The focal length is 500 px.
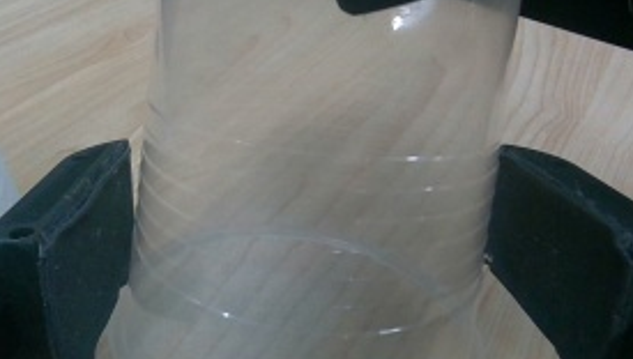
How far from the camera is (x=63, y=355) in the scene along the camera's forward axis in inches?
2.70

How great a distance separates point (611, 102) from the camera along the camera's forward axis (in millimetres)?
283

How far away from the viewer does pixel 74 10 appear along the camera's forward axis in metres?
0.31

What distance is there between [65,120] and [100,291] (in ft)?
0.59

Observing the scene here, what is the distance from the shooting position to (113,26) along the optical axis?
0.978 feet

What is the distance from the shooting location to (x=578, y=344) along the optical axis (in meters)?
0.08

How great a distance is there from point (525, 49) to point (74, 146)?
10.51 inches

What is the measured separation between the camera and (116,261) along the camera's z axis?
87 mm

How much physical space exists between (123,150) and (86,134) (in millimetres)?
151

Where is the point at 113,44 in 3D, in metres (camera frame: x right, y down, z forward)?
(-0.120, -0.080, 0.282)

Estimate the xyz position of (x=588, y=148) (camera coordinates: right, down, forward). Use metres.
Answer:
(0.129, -0.015, 0.253)

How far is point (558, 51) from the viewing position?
32.0 centimetres

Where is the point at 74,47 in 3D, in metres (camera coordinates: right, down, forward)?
(-0.142, -0.078, 0.277)

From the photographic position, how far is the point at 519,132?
0.26m

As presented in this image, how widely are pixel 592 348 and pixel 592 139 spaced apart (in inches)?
8.17

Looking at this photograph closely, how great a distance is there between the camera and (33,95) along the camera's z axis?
0.24m

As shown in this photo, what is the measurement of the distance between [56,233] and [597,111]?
0.923 ft
